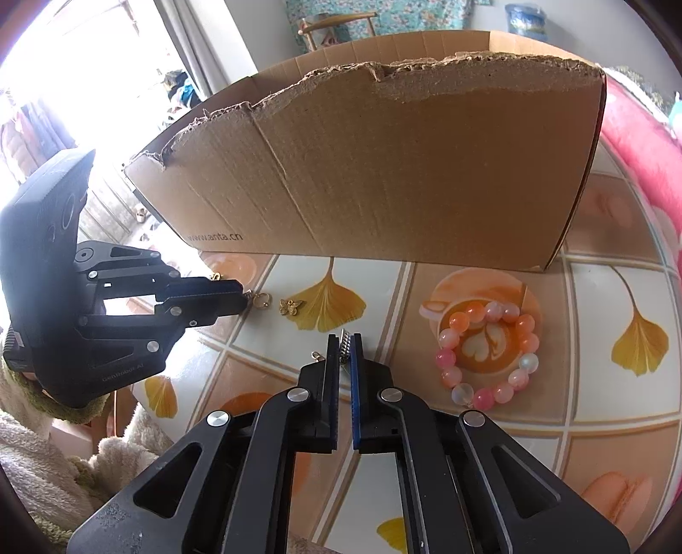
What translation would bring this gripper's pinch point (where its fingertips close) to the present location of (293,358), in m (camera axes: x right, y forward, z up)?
(-0.031, 0.011, -0.003)

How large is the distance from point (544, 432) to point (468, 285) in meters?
0.086

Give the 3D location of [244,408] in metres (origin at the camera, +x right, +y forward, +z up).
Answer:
(-0.058, 0.129, -0.069)

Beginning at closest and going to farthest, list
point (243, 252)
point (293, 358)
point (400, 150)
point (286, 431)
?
point (286, 431)
point (400, 150)
point (293, 358)
point (243, 252)

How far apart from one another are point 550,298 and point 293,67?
1.072 feet

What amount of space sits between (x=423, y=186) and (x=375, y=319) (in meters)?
0.071

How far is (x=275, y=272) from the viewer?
180 mm

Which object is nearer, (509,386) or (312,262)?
(509,386)

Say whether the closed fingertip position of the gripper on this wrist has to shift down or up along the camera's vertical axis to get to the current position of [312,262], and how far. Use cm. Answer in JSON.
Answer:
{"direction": "up", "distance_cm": 5.1}

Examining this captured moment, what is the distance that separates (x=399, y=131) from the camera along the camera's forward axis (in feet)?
0.278

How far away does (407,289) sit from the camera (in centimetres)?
14.3

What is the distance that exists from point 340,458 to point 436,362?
6.2cm

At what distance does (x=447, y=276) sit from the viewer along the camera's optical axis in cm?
13.9

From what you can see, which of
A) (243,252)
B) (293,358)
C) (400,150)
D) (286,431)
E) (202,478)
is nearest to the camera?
(202,478)

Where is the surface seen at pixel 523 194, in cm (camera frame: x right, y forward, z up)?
(7.2, 8.8, 3.7)

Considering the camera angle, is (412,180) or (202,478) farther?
(412,180)

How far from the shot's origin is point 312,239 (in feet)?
0.535

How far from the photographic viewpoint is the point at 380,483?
0.299 ft

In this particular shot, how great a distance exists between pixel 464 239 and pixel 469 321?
4.1cm

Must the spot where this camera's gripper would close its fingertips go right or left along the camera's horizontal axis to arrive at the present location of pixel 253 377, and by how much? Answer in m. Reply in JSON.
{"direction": "left", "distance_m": 0.055}

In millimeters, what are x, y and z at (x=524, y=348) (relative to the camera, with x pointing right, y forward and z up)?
(83, 103, -30)

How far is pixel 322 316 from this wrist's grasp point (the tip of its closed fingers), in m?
0.031

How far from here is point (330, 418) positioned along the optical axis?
7.2 cm

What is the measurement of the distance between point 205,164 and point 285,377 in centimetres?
12.7

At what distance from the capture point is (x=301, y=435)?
65mm

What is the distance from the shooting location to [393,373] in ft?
0.386
